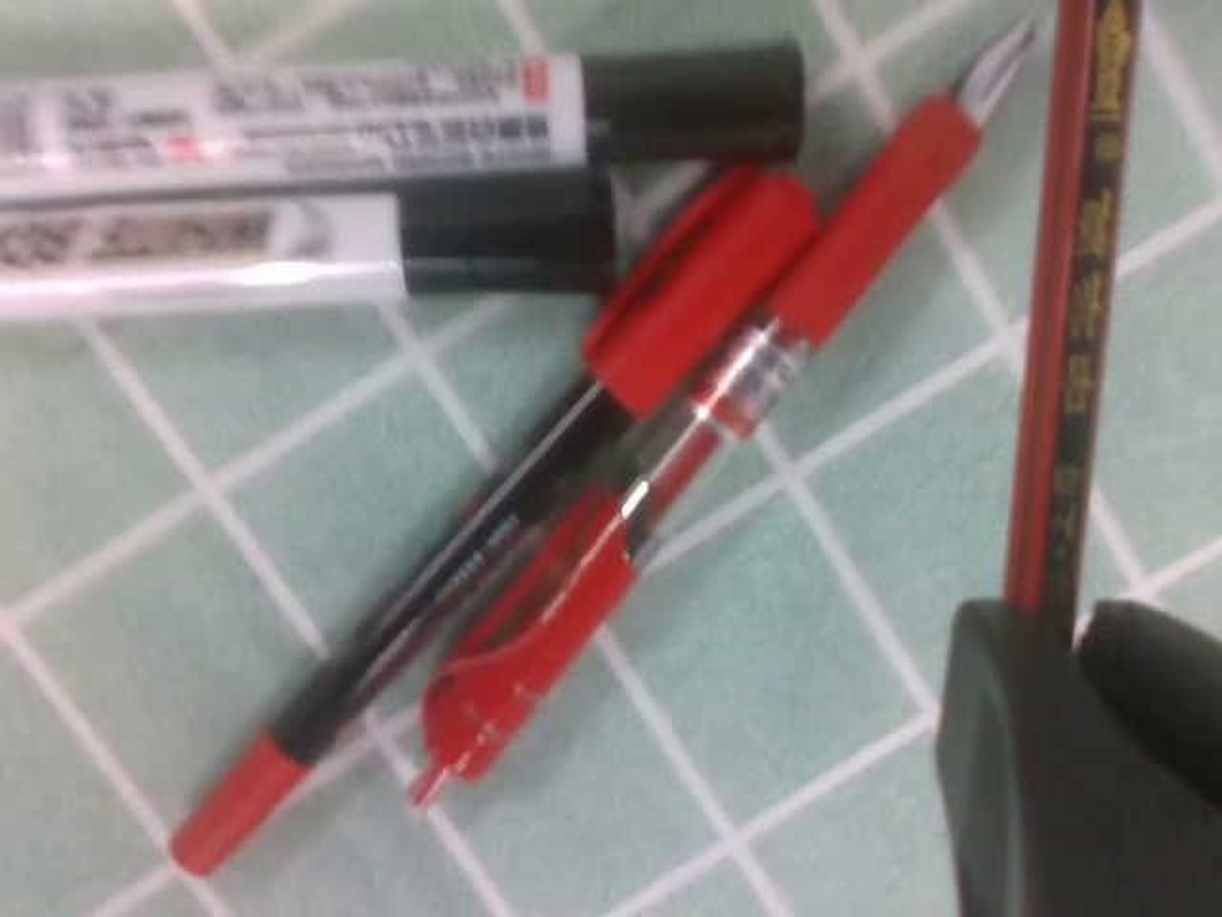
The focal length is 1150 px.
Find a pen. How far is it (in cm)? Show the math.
Position in the image: (346, 125)
Edges: (398, 61), (404, 179)
Size in pixels = √((404 - 398)² + (179 - 61)²) = 118 px
True size ≈ 1.6 cm
Depth = focal length × true size / size in pixels = 1150 × 1.6 / 118 = 15.6 cm
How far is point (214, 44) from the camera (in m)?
0.173
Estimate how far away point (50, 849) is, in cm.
19.3
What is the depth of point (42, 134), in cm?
16.0
